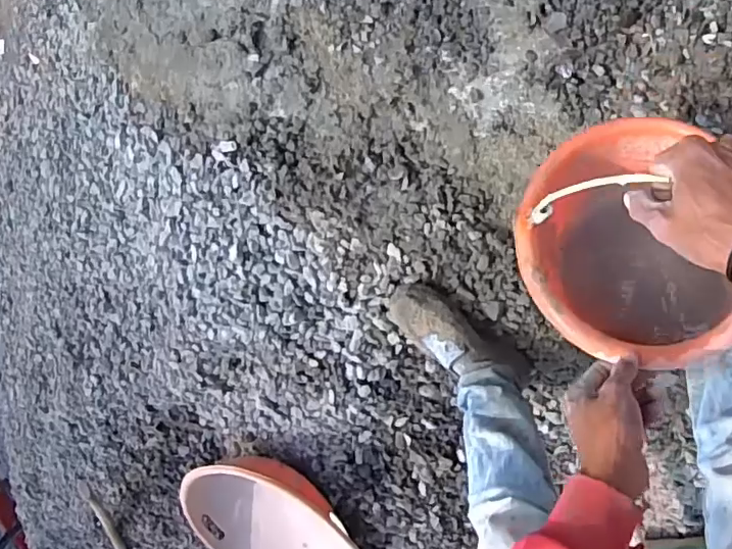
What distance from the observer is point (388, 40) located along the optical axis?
105.9cm

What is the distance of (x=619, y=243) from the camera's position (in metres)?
0.712

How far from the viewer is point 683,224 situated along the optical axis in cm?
35.7

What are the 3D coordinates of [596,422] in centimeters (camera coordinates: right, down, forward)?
(18.0, 12.2, 47.3)

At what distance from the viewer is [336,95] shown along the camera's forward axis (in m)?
1.168

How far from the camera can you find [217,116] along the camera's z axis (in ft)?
4.213

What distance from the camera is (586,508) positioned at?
424 mm

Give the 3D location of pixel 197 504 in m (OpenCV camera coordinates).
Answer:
(-0.470, 0.587, 1.523)

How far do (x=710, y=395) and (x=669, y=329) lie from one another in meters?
0.168

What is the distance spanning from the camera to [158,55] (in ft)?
4.320

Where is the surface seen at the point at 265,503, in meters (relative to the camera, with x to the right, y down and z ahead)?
(-0.277, 0.562, 1.489)

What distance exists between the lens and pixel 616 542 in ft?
1.365

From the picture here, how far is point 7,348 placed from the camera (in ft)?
6.858
